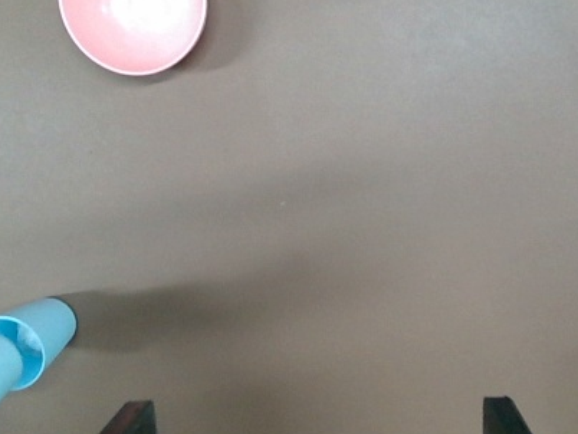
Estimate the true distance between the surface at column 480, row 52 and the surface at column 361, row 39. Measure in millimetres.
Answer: My estimate is 119 millimetres.
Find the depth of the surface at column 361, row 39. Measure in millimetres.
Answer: The surface at column 361, row 39 sits about 540 millimetres away.
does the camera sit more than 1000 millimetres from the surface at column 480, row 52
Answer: Nope.
